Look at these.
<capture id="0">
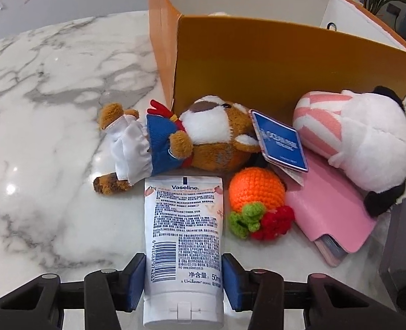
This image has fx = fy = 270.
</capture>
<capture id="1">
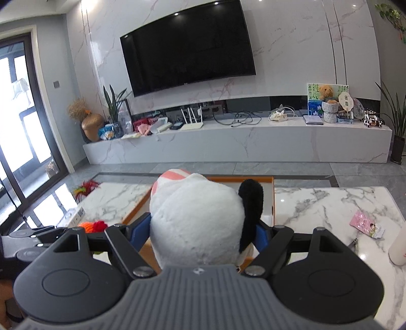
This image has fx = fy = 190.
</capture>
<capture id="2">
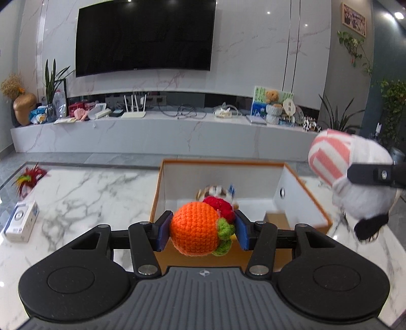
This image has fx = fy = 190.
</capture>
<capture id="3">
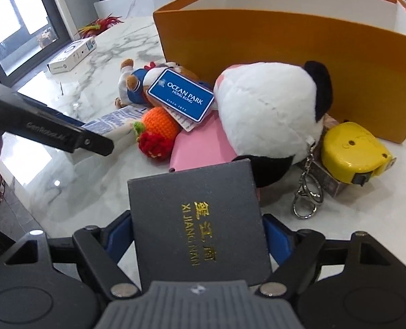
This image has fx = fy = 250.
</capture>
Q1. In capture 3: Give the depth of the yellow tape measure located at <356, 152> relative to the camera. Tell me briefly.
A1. 6.7 in or so.

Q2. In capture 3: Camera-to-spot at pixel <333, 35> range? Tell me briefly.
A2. Roughly 7.2 in from the viewpoint.

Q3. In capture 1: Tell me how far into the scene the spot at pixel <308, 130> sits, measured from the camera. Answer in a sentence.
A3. It's 48.0 in away.

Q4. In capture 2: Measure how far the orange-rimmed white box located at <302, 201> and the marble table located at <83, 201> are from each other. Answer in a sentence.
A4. It's about 20.5 in.

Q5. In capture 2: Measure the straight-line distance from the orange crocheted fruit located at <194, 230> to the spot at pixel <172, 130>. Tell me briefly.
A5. Roughly 54.2 in in a straight line.

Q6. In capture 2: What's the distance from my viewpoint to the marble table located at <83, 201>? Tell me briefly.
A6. Close to 16.4 in.

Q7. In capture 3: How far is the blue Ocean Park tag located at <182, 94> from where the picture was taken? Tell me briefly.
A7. Estimated at 9.1 in.

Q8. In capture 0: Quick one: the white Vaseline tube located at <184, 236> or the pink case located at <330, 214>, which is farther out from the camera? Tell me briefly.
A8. The pink case.

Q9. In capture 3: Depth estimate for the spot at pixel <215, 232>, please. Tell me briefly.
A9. Looks like 4.5 in.

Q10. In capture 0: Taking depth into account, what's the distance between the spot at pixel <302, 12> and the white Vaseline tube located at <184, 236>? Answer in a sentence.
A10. It comes to 16.2 in.

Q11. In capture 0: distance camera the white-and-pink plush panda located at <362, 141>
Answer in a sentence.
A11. I'd estimate 6.8 in.

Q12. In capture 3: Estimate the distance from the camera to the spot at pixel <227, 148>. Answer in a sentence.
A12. The depth is 8.1 in.

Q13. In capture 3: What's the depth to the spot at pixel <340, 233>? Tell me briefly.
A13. Looks like 6.6 in.

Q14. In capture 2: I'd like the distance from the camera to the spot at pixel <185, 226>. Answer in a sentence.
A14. It's about 4.7 in away.

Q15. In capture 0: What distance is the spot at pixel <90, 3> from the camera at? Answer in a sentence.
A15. It's 44.1 in away.

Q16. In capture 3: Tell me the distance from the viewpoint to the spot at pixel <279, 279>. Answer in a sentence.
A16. I'd say 2.5 in.

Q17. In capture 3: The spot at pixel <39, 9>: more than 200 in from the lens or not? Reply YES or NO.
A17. NO.

